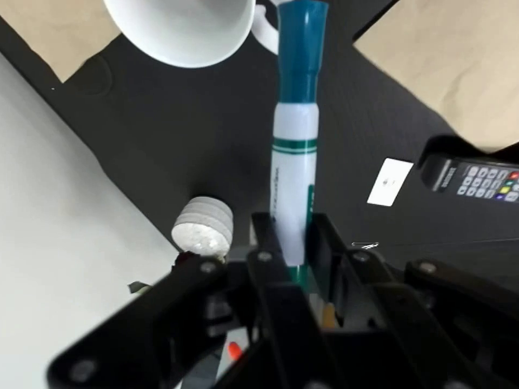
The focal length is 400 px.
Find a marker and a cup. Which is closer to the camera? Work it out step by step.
Marker: pixel (294, 127), depth ≈ 14.9 cm
Cup: pixel (187, 32), depth ≈ 26.1 cm
Compare the depths: 14.9 < 26.1
Closer: marker
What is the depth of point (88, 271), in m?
0.64
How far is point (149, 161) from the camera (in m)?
0.49
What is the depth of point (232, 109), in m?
0.40
